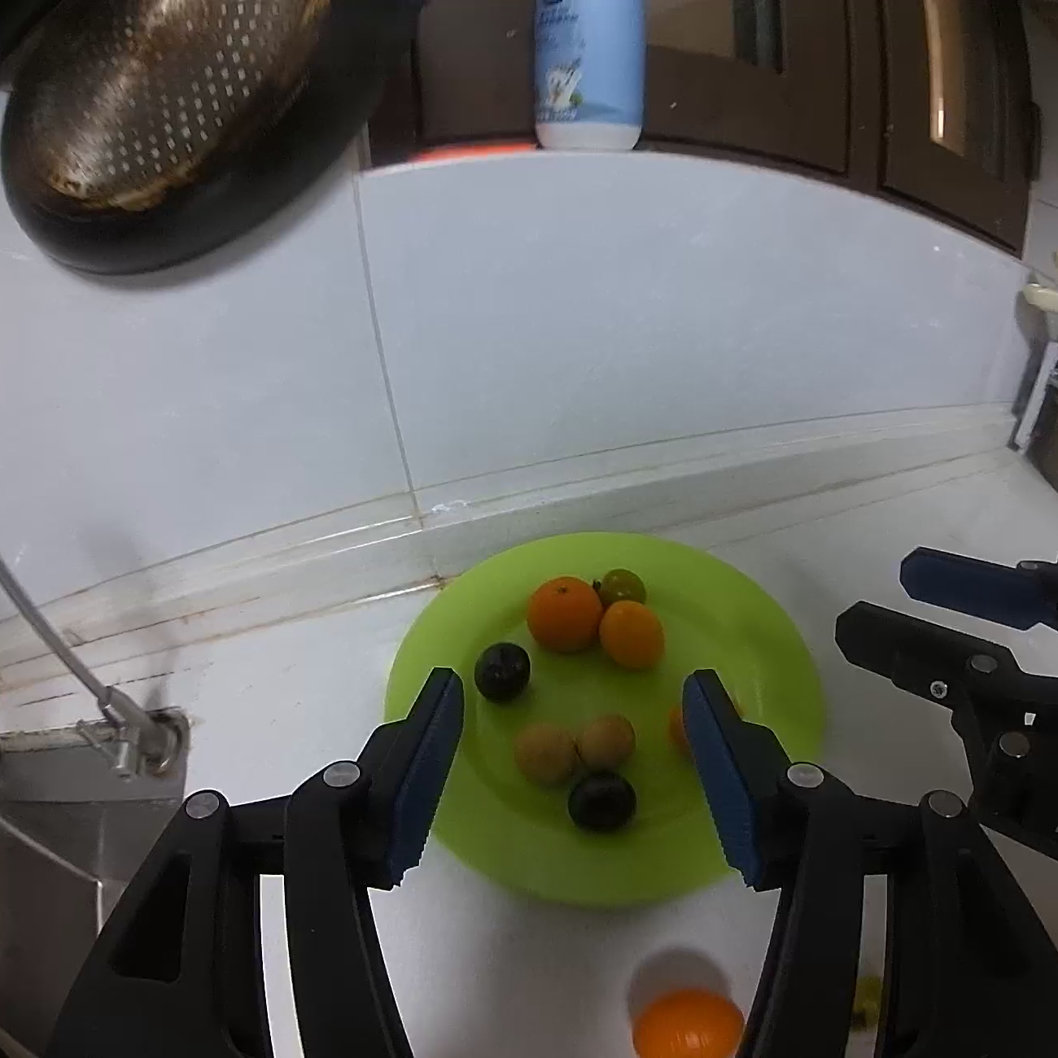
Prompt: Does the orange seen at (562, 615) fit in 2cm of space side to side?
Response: no

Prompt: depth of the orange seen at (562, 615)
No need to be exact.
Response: It's 26cm away.

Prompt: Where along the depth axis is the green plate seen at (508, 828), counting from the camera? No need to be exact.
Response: Close to 19cm.

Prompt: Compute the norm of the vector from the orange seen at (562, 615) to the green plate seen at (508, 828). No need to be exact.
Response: Somewhere around 11cm.

